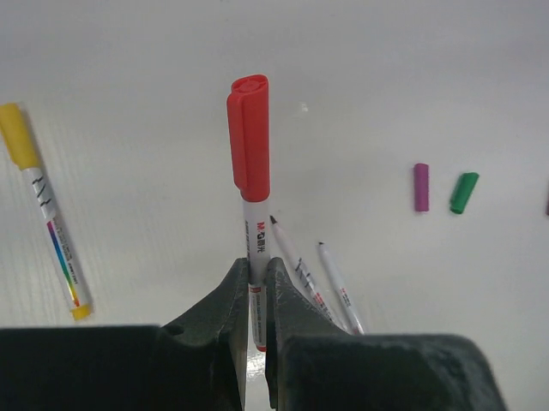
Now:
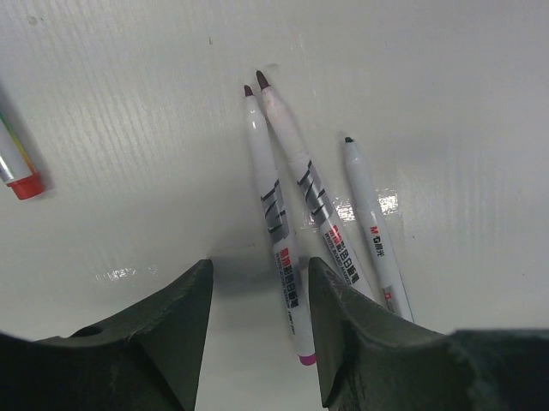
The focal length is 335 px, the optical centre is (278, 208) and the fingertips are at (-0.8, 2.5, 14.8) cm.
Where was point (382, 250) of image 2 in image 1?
[349, 302]
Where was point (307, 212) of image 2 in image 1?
[302, 287]
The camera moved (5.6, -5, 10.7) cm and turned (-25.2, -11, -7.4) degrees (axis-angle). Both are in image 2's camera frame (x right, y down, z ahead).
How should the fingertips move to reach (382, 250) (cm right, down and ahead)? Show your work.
In image 1: (349, 302)
Lens distortion: small
Without the rotation = (349, 302) rotated by (25.2, 11, 7.4) degrees = (414, 166)
Disparity in y = 166 - 250 = -84 px
Pixels from centre = 166 - 208 = -42 px
Depth = (focal length * move down - pixels from centre * move ahead) / disparity = (335 * (-5) - (-42) * 10.7) / (-84) = (-1675 - (-449.4)) / (-84) = -1225.6 / (-84) = 14.6 cm
Right of the camera = (x - centre x) * depth / focal length = (382 - 278) * 14.6 / 335 = 4.5 cm
Down from the camera = (y - centre y) * depth / focal length = (250 - 208) * 14.6 / 335 = 1.8 cm
Offset = (right, down, depth) - fingertips = (4.5, 1.8, 14.6) - (-0.8, 2.5, 14.8) = (5.3, -0.7, -0.2) cm
Would closing now pinch that exact spot? no
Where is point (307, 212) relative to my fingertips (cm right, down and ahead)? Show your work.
In image 1: (302, 287)
Lens distortion: small
Without the rotation = (302, 287) rotated by (25.2, 11, 7.4) degrees = (368, 144)
Disparity in y = 144 - 212 = -68 px
Pixels from centre = 144 - 208 = -64 px
Depth = (focal length * move down - pixels from centre * move ahead) / disparity = (335 * (-5) - (-64) * 10.7) / (-68) = (-1675 - (-684.8)) / (-68) = -990.2 / (-68) = 14.6 cm
Right of the camera = (x - centre x) * depth / focal length = (307 - 278) * 14.6 / 335 = 1.3 cm
Down from the camera = (y - centre y) * depth / focal length = (212 - 208) * 14.6 / 335 = 0.2 cm
Offset = (right, down, depth) - fingertips = (1.3, 0.2, 14.6) - (-0.8, 2.5, 14.8) = (2.1, -2.3, -0.2) cm
Would closing now pinch that exact spot? no
